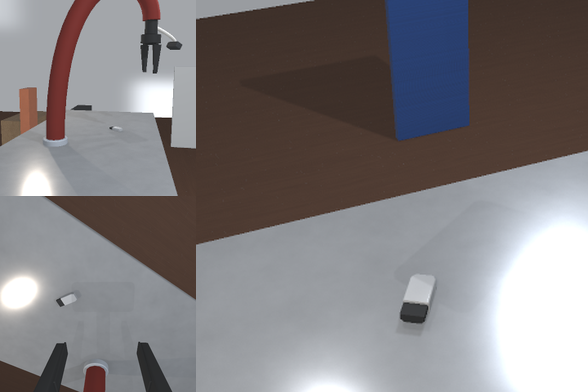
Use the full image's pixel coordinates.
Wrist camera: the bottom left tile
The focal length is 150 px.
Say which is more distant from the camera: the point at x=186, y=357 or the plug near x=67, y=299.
point at x=186, y=357
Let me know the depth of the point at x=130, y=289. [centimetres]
38.8
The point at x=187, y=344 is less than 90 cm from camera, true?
yes
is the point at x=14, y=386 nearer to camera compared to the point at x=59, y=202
no
